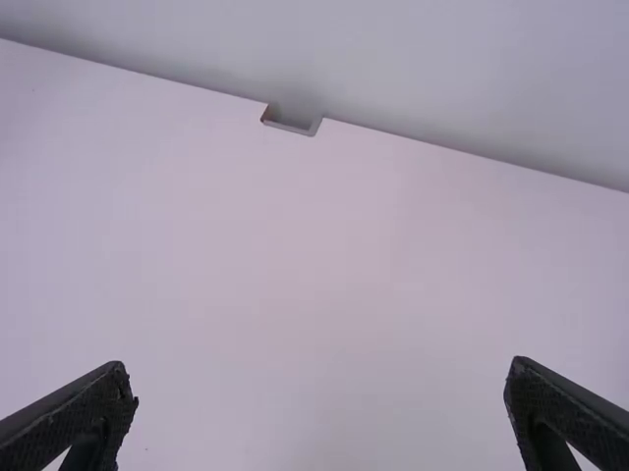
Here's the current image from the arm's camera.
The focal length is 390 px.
Of the pair the spot at <42, 130> and the spot at <538, 304>, the one farther out is the spot at <42, 130>.
Of the pair the spot at <33, 98> and the spot at <255, 291>, the one farther out is the spot at <33, 98>.
Of the pair the spot at <413, 335> and the spot at <258, 88>, the one farther out is the spot at <258, 88>.
As far as I can tell, the spot at <375, 410> is 28 cm from the camera.
